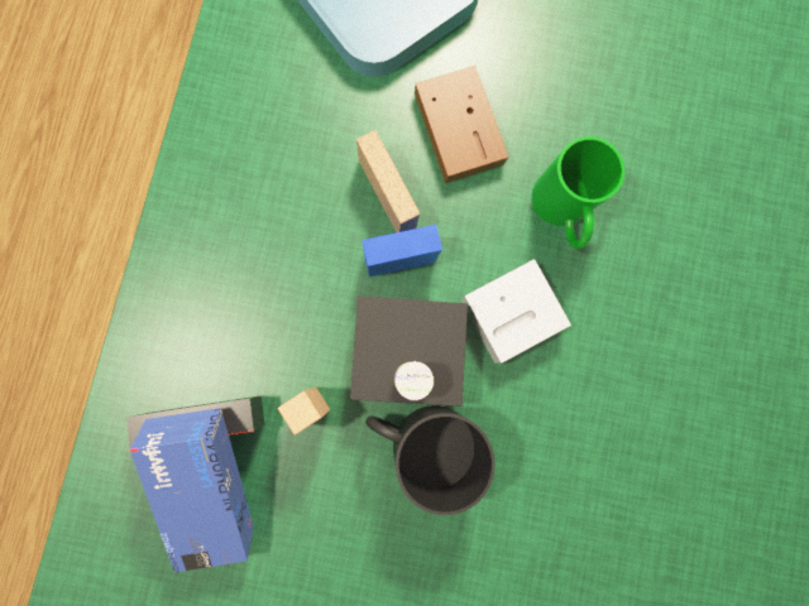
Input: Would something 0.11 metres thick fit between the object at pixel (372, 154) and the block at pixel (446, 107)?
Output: no
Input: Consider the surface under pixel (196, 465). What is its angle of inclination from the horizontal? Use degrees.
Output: 29
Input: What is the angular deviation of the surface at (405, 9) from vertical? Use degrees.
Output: 90
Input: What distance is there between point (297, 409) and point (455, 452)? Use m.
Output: 0.19
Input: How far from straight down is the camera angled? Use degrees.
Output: 7
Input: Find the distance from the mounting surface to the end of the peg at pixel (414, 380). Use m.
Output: 0.05
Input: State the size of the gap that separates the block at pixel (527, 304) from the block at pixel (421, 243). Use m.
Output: 0.05
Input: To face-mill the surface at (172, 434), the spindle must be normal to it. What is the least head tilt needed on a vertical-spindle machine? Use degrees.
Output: 61
